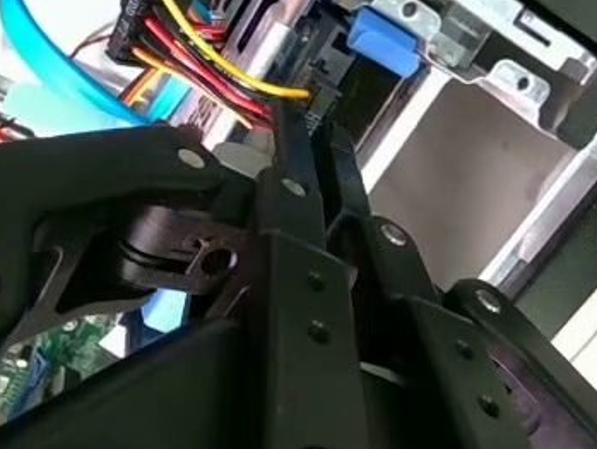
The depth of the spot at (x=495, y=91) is 17.3 centimetres.
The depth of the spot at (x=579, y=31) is 14.8 centimetres.
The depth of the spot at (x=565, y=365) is 11.4 centimetres.
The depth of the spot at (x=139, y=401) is 7.2 centimetres.
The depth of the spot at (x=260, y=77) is 16.5 centimetres.
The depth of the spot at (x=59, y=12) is 28.4 centimetres.
